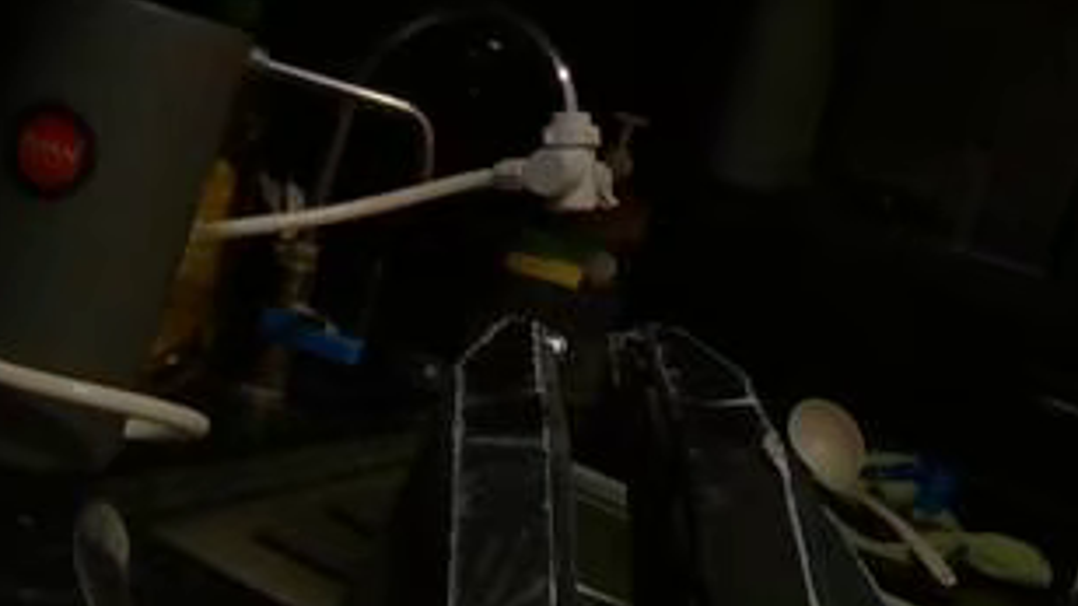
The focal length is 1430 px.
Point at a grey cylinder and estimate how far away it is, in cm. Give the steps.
Pixel: (103, 141)
Edges: (27, 361), (150, 4)
Apparent size = √((150 - 27)² + (361 - 4)²) = 378 px
True size ≈ 18.1 cm
Distance from the camera = focal length × true size / apparent size = 1430 × 18.1 / 378 = 68.5 cm
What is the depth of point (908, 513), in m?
1.13
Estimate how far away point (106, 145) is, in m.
0.68
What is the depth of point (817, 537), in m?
0.08
